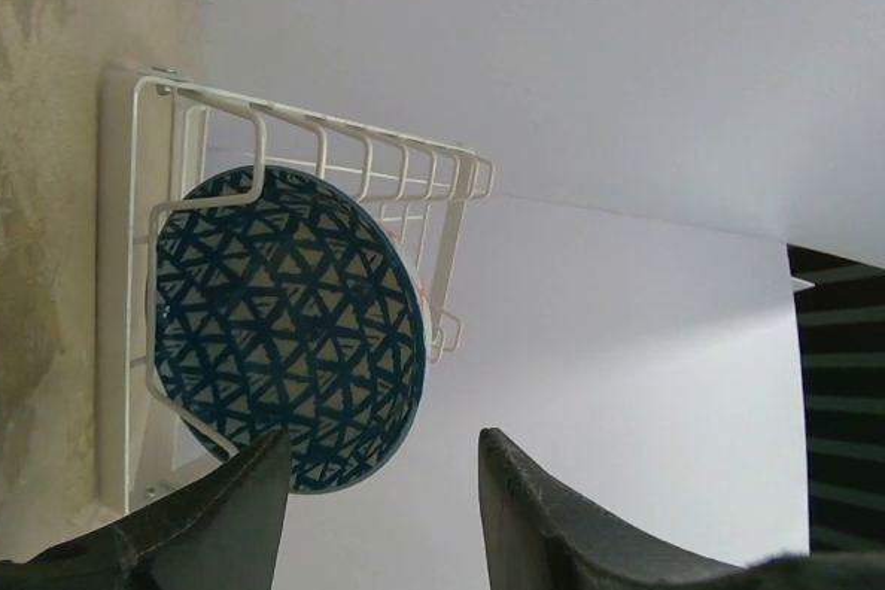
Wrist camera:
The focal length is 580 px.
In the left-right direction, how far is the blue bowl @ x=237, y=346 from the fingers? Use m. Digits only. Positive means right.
-0.058
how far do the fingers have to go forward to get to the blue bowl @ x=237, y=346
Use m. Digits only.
0.064
